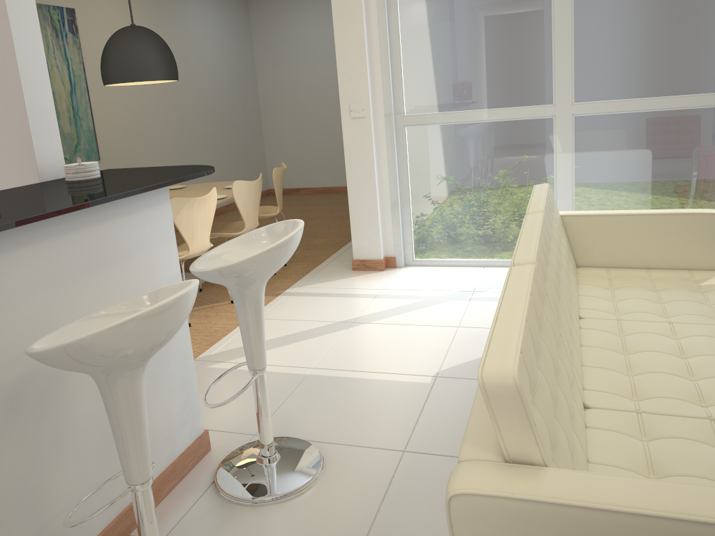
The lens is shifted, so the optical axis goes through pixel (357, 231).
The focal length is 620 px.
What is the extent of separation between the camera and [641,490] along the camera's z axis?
108cm

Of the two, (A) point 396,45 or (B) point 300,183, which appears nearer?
(A) point 396,45

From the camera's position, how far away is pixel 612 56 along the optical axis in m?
4.46

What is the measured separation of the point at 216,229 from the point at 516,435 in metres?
6.75

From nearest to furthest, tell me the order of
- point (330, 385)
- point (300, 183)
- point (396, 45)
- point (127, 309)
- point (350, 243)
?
point (127, 309), point (330, 385), point (396, 45), point (350, 243), point (300, 183)

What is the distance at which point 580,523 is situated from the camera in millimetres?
1075

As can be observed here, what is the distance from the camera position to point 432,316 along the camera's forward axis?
4.08 m

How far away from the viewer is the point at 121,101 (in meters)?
6.77

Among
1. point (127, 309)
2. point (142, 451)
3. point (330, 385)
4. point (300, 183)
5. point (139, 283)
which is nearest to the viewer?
point (142, 451)

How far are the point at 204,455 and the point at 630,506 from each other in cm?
202

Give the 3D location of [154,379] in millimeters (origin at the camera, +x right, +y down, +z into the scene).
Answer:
(-776, 566, 2365)

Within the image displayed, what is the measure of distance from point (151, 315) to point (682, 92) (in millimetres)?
4199

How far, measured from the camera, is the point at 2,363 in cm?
173

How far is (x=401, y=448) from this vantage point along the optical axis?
8.54 feet

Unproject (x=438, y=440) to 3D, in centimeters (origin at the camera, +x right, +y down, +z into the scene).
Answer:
(35, 89, 264)

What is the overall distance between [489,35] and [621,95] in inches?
41.9

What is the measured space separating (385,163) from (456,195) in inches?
25.5

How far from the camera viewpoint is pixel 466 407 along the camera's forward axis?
9.49 feet

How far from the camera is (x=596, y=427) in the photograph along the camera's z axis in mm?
1822

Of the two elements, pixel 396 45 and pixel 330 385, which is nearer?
pixel 330 385

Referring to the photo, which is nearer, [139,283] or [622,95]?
[139,283]

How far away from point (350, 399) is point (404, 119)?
2.67 m

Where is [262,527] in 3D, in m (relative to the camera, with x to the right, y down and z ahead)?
(-0.33, 1.05, 2.19)
